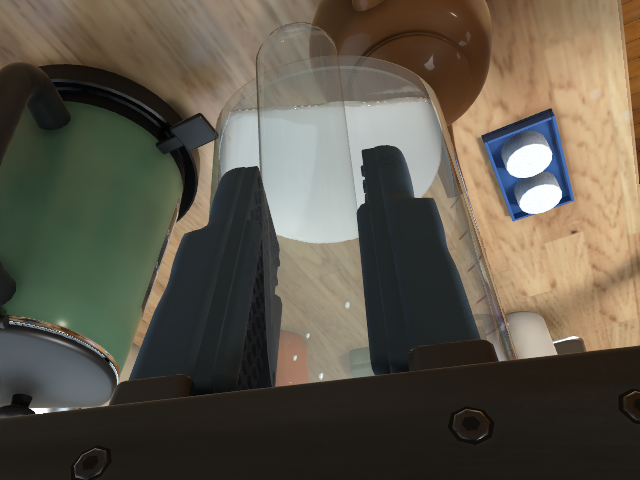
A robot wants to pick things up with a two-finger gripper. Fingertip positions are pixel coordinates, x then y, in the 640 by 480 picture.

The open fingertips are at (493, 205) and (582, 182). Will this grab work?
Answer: Yes

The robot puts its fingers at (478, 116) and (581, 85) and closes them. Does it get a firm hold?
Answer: No

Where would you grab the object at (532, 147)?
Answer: [[486, 186], [576, 153]]

